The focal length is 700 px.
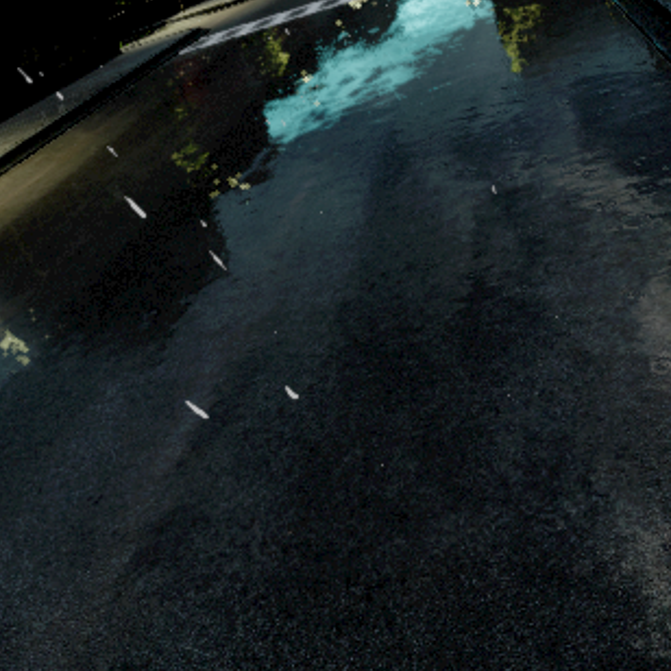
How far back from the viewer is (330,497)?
15.3 feet

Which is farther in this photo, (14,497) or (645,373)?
(14,497)

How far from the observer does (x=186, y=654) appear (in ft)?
13.3

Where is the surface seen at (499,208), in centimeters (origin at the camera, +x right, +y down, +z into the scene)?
(180, -138, 734)

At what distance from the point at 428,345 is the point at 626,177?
309cm

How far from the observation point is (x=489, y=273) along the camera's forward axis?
630 cm

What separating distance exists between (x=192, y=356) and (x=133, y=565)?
2522 mm

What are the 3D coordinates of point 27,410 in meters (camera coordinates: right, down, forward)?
(-2.93, 0.73, 7.23)

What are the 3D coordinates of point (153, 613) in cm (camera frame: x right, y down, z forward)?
(-107, 168, 440)

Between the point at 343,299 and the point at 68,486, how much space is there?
286 centimetres

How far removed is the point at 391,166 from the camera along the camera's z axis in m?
9.54

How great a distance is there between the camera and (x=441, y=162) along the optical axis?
905 centimetres

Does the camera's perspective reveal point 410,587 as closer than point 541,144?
Yes

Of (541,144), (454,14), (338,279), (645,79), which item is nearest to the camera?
(338,279)

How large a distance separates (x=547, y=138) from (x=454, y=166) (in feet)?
4.02

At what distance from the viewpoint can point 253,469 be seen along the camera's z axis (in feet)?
17.0

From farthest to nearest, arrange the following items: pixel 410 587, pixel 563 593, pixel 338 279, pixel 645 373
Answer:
pixel 338 279
pixel 645 373
pixel 410 587
pixel 563 593

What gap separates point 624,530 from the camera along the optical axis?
141 inches

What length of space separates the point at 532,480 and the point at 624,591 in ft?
3.02

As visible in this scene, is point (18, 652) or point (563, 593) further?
point (18, 652)

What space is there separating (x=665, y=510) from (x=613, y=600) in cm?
62

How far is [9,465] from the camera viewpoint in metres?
6.48

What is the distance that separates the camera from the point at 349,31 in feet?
65.4
